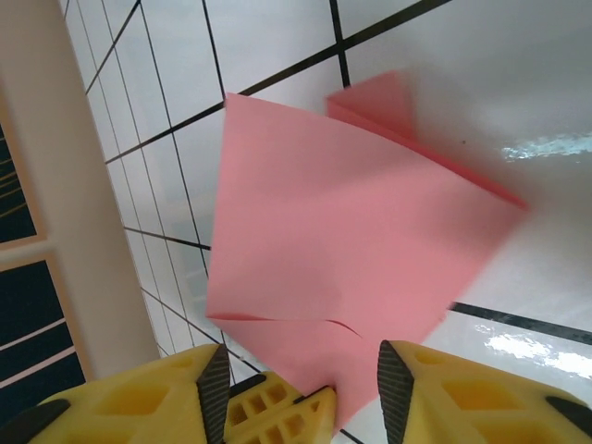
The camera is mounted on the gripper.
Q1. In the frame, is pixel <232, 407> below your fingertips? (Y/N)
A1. Y

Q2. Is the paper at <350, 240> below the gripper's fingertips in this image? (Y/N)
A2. N

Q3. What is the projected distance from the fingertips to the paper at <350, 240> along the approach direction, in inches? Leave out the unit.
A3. 2.4

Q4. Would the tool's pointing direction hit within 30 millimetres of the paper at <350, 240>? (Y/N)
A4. Y

